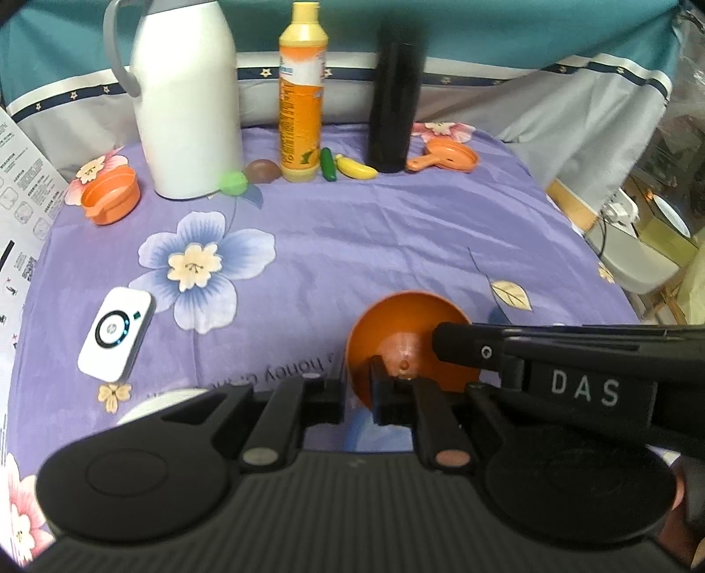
Prompt: Which of the two, point column 361, row 165 or point column 444, row 266, is further from the camera?
Response: point column 361, row 165

Prompt: Could you tell me how far apart the purple floral cloth at column 352, row 246 and point column 602, row 132 really are in millimeters? No need to be exact.
Response: 589

Prompt: How much distance separates the camera from the purple floral cloth at column 352, row 246 in millimeters? No need to be exact.
Response: 363

Prompt: What is the distance between the camera and point column 188, row 63 in millimeters? No need to be exact.
Response: 263

Prompt: If I'm looking through this camera, how far away is point column 602, row 132 in millimeters? No need to be exact.
Response: 479

Prompt: How far back from the lens is point column 424, row 198 in millimeters? No need to be exact.
Response: 430

Prompt: Compute the depth of point column 587, row 393 in camera coordinates. Answer in millimeters. No need to be exact.
Response: 60

Prompt: From the camera, how far is point column 295, row 128 in millimeters? No need to be exact.
Response: 363

